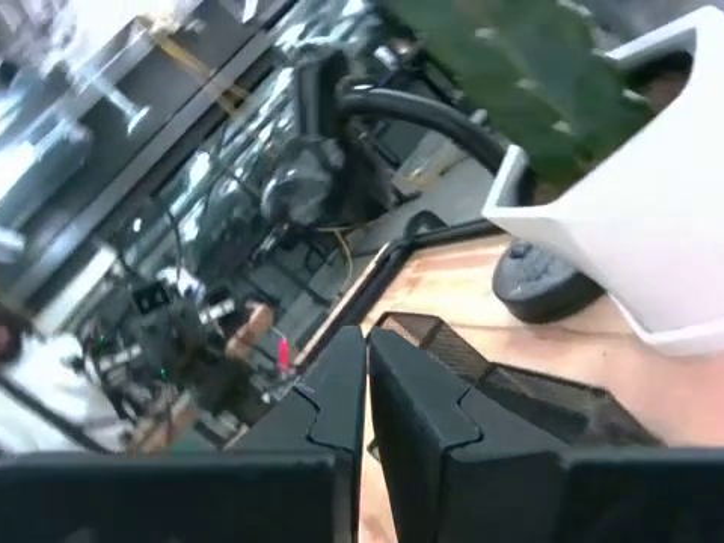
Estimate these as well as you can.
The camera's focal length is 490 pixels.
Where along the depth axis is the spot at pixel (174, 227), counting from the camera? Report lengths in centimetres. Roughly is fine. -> about 423 cm
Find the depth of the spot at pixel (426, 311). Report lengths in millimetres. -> about 620 mm
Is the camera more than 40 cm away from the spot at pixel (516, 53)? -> no
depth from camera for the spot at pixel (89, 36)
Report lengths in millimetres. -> about 3278 mm
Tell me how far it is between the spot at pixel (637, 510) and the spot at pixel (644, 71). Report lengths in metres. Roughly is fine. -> about 0.30 m
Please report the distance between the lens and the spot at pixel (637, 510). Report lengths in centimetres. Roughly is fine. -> about 4 cm
